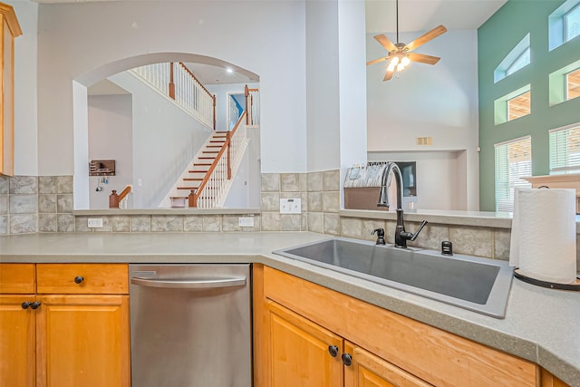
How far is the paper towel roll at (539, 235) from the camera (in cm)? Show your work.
Endpoints: (544, 187), (544, 281)
Physical span ≈ 27.3 cm
Span in pixels = 281 − 187 = 94 px
Focal length ≈ 270 px
Depth = focal length × physical span ÷ span in pixels = 270 × 27.3 ÷ 94 = 78.4 cm
